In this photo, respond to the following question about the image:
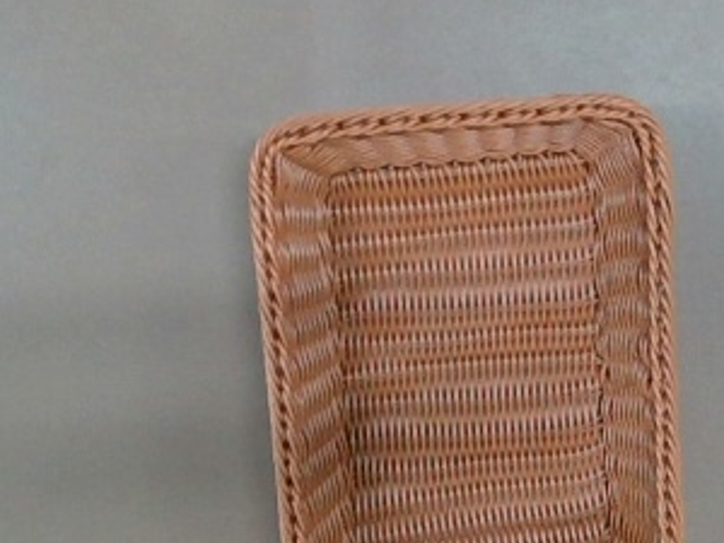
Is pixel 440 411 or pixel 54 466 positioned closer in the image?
pixel 440 411

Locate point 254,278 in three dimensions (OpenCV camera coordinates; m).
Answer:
(-0.067, 0.005, 0.618)

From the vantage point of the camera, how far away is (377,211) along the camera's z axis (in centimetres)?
59.6

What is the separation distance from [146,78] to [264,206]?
12.6 cm

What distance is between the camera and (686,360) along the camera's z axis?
1.915 ft

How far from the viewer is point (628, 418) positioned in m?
0.57

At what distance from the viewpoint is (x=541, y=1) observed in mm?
573

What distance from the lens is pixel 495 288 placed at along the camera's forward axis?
591 mm

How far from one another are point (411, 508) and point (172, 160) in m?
0.27

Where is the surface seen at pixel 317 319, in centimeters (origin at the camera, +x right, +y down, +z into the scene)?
(-2.6, 3.0, 59.2)

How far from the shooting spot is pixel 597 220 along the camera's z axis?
573mm

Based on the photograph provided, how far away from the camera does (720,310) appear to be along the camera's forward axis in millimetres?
577

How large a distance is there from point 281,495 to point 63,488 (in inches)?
6.61

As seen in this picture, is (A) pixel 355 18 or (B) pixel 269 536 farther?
(B) pixel 269 536

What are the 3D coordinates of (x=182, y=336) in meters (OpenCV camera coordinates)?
(-0.114, 0.043, 0.630)

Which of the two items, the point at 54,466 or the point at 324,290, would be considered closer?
the point at 324,290

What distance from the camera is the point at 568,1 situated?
570 millimetres

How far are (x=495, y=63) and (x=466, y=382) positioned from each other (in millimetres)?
203

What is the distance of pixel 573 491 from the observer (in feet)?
1.97

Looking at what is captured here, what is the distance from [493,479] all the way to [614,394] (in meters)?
0.10

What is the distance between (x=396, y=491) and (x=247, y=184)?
221 mm
